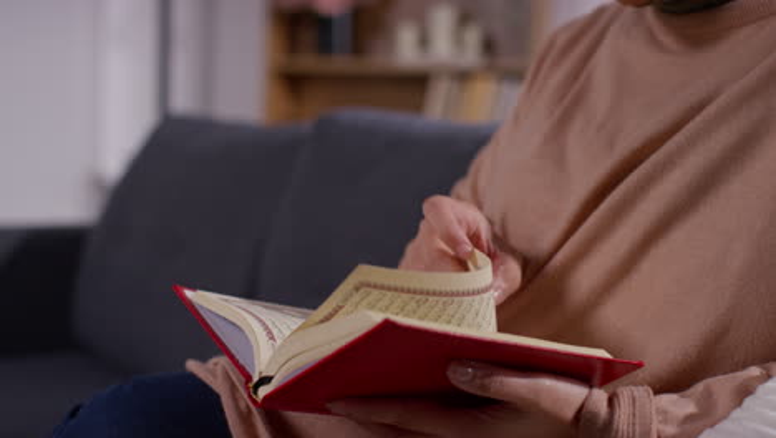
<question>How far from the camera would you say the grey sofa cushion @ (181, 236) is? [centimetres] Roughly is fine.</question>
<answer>Depth: 196 cm.</answer>
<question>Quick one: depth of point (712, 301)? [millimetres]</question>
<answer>I'd estimate 1103 mm.</answer>
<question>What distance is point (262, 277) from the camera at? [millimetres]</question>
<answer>Close to 1816 mm.</answer>
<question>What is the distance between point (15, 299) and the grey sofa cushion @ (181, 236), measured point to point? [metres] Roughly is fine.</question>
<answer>About 0.28 m apart.</answer>
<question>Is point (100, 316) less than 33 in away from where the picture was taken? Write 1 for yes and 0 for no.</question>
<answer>0</answer>
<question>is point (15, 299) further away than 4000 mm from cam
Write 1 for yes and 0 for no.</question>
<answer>0</answer>
